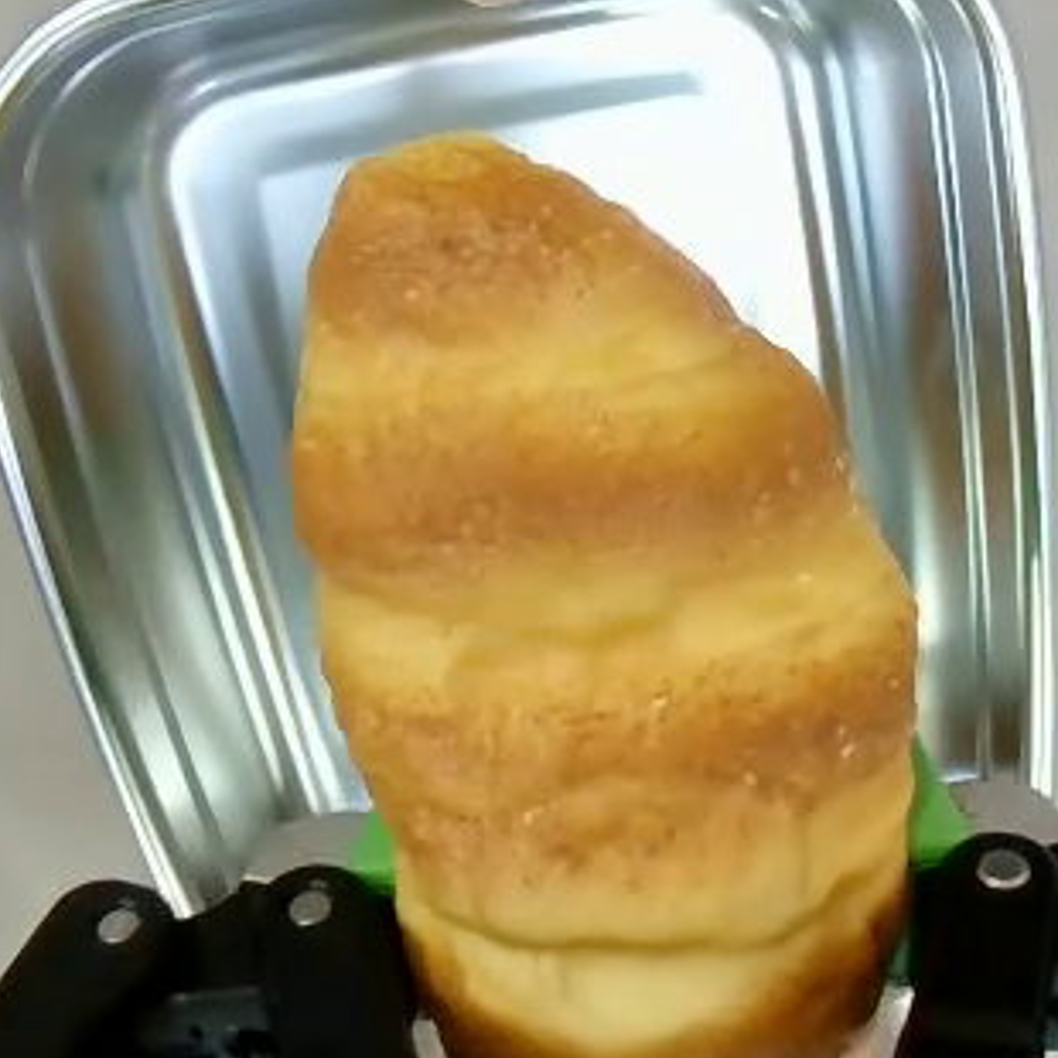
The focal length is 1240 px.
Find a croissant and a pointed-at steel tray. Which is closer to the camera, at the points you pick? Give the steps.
Croissant: pixel (602, 650), depth ≈ 9.7 cm
Pointed-at steel tray: pixel (93, 240), depth ≈ 15.6 cm
Depths: 9.7 < 15.6
Closer: croissant
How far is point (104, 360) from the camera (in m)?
0.16
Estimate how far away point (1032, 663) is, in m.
0.16
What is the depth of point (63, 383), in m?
0.14
